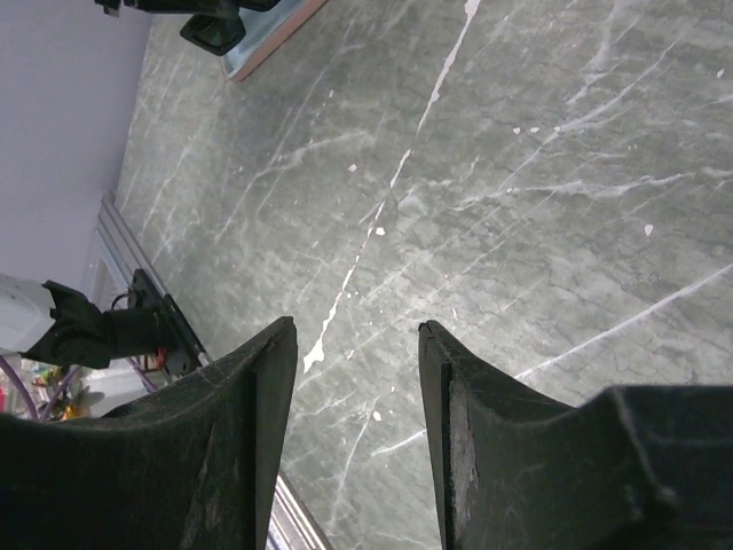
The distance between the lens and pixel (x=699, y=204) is 21.0 centimeters.
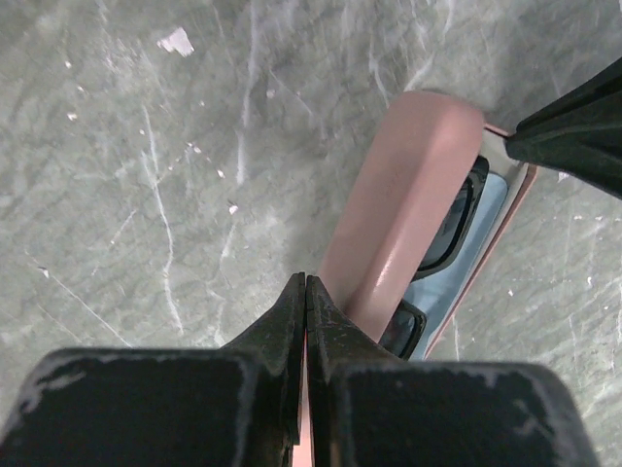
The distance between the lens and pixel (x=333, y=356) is 7.4 centimeters.
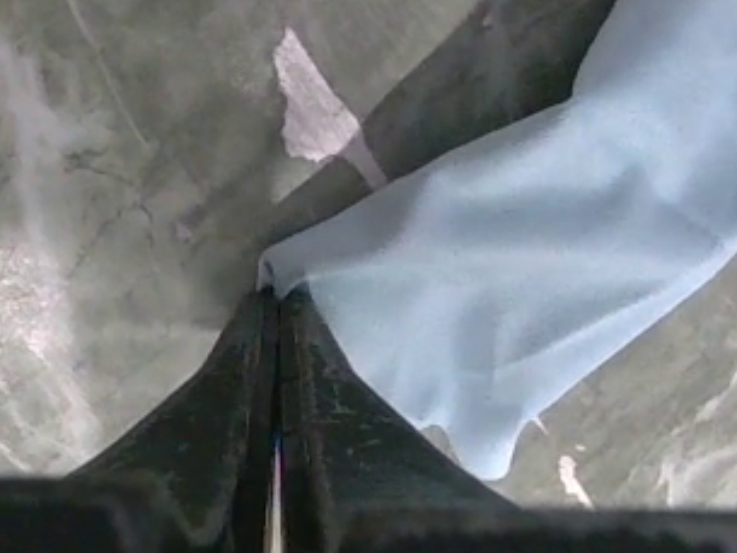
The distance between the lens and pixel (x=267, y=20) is 12.3 centimeters.
